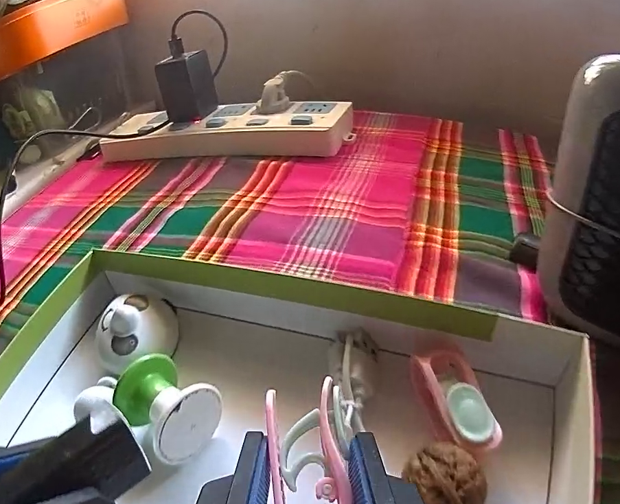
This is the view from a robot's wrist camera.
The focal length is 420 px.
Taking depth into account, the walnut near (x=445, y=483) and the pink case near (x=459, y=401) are 1.2 inches apart.
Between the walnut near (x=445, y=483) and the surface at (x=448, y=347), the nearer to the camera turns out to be the walnut near (x=445, y=483).
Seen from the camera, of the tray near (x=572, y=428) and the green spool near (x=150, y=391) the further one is the green spool.
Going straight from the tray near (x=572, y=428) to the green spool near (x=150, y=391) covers 6.1 inches.
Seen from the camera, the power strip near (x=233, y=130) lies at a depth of 13.9 inches.
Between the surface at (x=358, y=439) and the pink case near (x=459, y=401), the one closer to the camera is the surface at (x=358, y=439).
